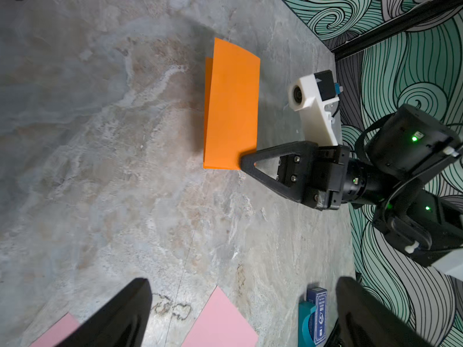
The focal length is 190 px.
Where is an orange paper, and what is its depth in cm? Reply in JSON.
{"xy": [233, 82], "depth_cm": 21.4}
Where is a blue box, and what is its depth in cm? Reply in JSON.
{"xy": [316, 294], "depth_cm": 38.8}
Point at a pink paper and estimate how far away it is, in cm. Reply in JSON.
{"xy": [222, 328], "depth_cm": 23.7}
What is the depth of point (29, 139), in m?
0.134
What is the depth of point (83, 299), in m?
0.147
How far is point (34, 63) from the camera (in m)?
0.138
